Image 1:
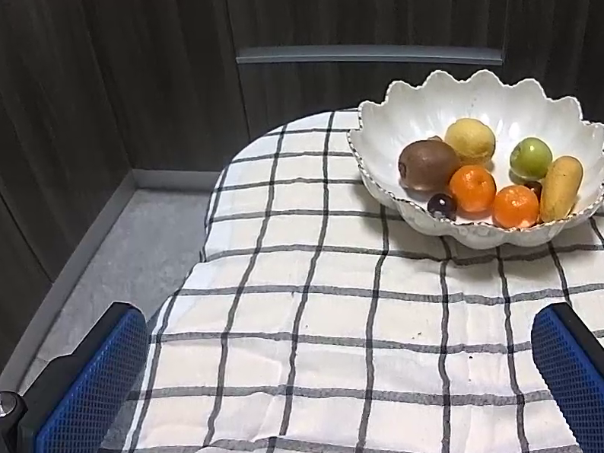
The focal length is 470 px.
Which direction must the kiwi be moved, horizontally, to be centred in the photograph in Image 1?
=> left
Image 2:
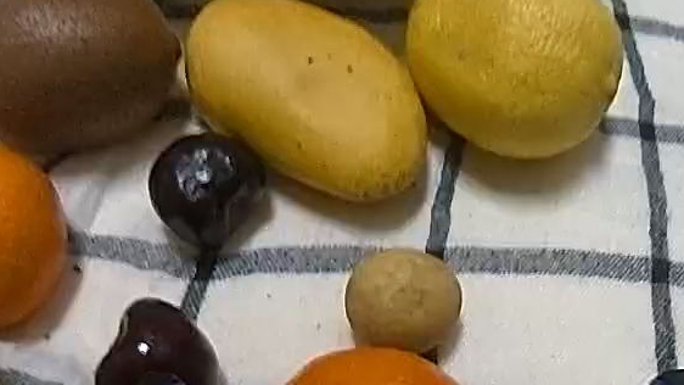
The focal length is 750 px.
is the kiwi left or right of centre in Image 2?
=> left
